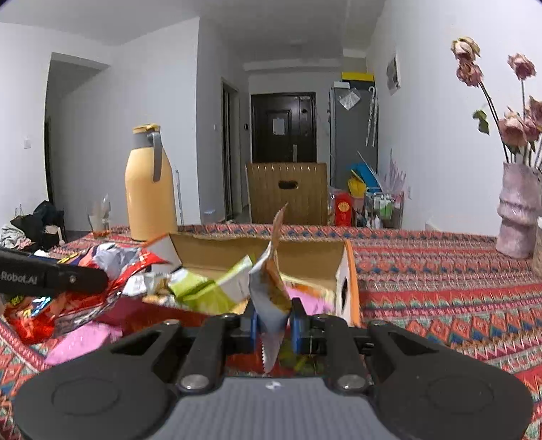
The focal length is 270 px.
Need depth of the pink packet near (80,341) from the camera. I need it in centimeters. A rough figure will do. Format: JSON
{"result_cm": 23}
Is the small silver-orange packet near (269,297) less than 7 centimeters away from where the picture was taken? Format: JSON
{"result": false}
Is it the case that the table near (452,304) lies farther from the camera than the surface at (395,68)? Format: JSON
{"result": false}
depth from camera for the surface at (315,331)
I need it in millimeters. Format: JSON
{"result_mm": 91}
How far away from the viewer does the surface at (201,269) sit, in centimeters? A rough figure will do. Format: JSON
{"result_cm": 47}
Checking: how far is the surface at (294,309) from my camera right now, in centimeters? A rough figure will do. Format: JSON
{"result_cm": 11}
